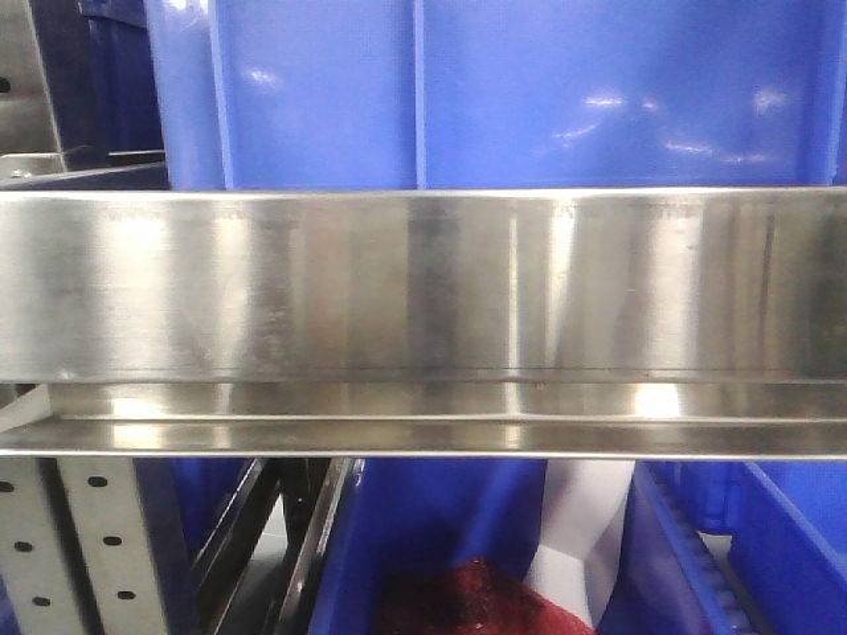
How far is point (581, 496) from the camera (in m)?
0.814
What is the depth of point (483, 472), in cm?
85.0
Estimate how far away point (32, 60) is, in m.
0.328
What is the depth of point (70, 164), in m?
0.345
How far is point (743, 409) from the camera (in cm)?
26.7
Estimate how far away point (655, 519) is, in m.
0.692
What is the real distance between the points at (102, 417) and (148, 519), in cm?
19.4
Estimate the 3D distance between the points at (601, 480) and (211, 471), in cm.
53.1
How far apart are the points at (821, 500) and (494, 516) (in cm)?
43.7
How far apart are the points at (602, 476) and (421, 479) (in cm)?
23.1
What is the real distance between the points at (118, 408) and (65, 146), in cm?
15.7
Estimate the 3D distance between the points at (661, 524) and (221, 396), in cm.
55.7
